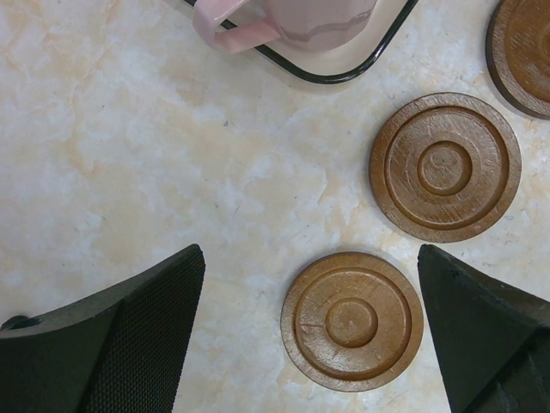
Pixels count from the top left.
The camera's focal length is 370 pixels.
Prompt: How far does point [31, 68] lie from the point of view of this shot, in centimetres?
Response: ~30.6 centimetres

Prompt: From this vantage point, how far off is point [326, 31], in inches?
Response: ~8.6 inches

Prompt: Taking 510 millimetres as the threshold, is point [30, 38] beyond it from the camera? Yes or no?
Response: No

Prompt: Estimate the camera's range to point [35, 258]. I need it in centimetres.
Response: ~32.0 centimetres

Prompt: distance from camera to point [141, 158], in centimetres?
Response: ~30.0 centimetres

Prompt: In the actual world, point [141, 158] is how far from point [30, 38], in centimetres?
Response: ~12.6 centimetres

